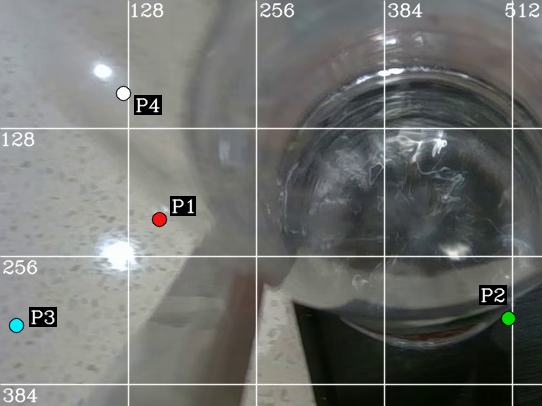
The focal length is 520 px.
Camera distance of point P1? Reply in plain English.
Measured from the camera, point P1 is 24.1 cm away.
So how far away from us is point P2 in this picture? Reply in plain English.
By my estimate, point P2 is 17.5 cm from the camera.
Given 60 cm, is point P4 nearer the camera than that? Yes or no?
Yes
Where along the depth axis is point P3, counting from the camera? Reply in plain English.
Point P3 appears at a camera distance of 24.7 cm.
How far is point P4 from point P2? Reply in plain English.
In the real scene, point P4 and point P2 are separated by 20.3 cm, point to point.
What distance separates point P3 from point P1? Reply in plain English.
Measured point to point, point P3 and point P1 are 7.8 cm apart.
